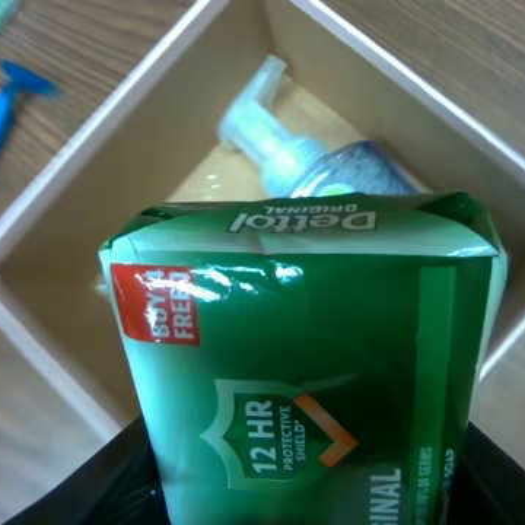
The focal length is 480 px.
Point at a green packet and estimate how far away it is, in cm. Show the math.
Pixel: (305, 381)
Edge pixels: (127, 358), (483, 358)
Span in the image = 483 − 127 = 356 px
Real span ≈ 4.8 cm
Distance from the camera = focal length × real span ÷ span in the image = 480 × 4.8 ÷ 356 = 6.5 cm
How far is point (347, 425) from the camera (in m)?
0.07
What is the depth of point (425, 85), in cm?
18.6
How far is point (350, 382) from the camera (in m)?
0.06
